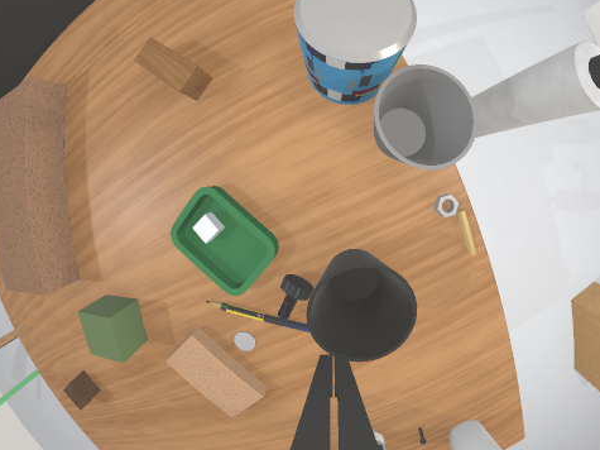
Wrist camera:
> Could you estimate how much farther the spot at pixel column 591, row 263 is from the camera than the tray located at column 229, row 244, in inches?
29.2
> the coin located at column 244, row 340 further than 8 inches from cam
yes
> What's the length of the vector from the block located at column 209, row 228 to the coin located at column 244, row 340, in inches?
5.0
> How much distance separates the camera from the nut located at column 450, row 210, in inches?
9.8
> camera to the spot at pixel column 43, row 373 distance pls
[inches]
14.7
